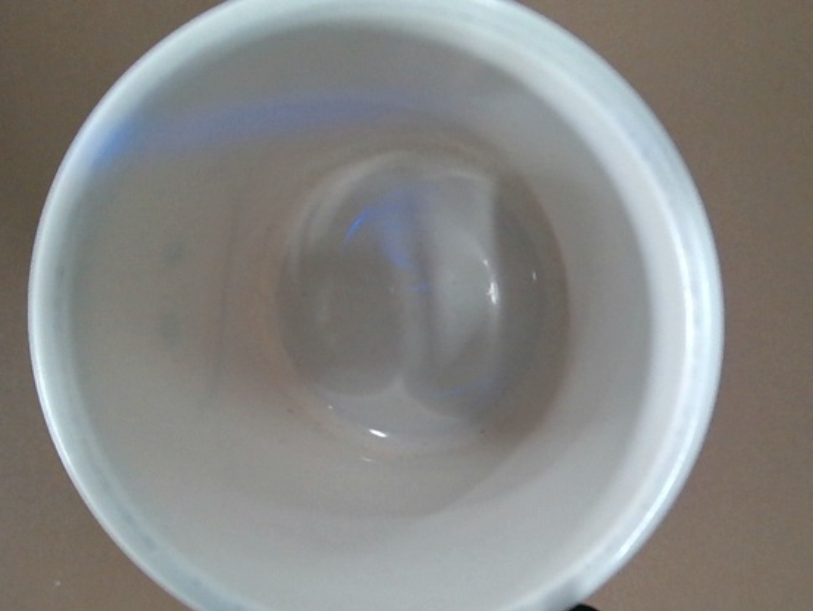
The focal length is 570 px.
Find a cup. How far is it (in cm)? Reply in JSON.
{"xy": [377, 297], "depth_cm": 15.5}
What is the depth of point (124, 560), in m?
0.168
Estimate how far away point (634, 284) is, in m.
0.113
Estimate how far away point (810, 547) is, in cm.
17.9
